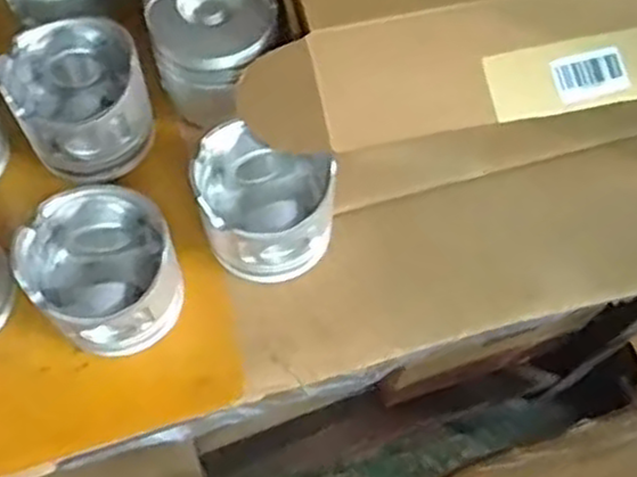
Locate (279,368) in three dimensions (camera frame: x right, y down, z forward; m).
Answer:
(-0.027, 0.089, 0.543)

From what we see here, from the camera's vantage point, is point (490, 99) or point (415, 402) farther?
point (415, 402)

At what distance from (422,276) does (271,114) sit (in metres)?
0.158

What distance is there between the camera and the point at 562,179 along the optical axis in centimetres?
59.5

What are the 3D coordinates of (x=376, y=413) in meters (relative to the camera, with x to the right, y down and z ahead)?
(0.074, 0.224, 1.008)

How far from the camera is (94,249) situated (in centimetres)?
52.0

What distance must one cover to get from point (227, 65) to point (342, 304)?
0.182m

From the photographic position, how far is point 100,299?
0.477 meters

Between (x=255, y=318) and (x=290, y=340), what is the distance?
0.029 metres

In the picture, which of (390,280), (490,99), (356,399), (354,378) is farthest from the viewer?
(356,399)

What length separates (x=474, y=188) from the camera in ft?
1.946

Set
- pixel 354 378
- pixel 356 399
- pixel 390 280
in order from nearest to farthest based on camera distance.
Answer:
pixel 390 280, pixel 354 378, pixel 356 399

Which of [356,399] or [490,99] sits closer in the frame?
[490,99]

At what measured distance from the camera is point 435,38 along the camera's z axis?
1.713ft

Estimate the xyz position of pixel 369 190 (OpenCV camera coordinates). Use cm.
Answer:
(3.8, -3.6, 59.0)

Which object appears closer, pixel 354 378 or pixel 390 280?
pixel 390 280

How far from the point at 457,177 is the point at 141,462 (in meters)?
0.548

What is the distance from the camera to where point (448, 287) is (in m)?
0.561

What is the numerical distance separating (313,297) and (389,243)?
0.069 meters

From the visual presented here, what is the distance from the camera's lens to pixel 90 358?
53.8 centimetres

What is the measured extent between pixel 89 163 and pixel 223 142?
0.106 metres

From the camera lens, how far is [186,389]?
522 millimetres

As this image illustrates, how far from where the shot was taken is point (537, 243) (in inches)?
22.62
